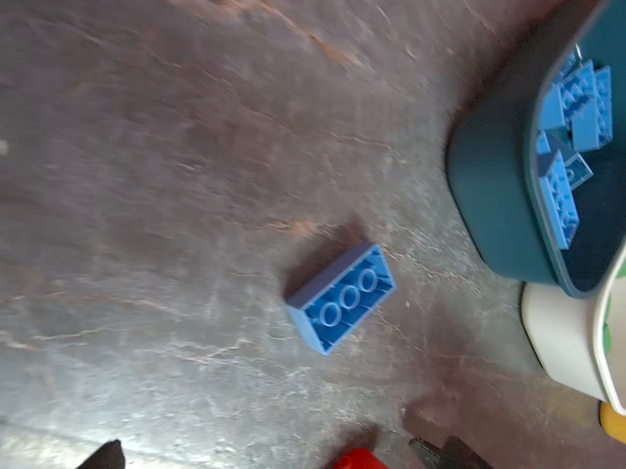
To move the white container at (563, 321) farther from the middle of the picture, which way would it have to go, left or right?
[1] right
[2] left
1
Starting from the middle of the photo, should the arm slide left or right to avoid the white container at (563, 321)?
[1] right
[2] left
2
